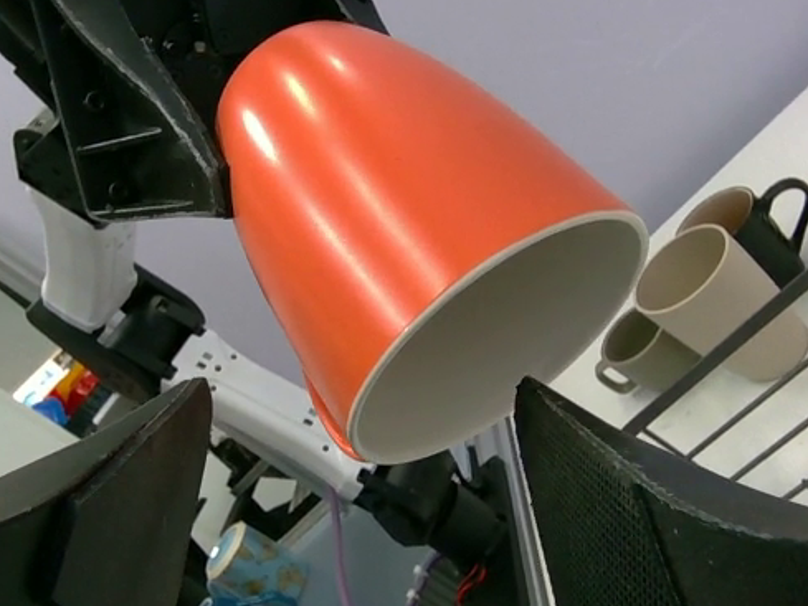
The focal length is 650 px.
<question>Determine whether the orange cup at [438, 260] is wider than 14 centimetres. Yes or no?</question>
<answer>No.</answer>
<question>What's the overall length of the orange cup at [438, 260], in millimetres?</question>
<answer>Roughly 111 millimetres.</answer>
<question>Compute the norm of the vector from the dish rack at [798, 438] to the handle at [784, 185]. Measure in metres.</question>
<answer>Looks like 0.184 metres.</answer>
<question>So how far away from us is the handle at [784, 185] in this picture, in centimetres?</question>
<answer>Maybe 47.1 centimetres.</answer>
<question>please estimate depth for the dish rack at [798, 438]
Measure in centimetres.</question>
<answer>Close to 41.3 centimetres.</answer>
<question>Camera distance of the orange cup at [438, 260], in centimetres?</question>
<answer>11.4 centimetres from the camera.</answer>
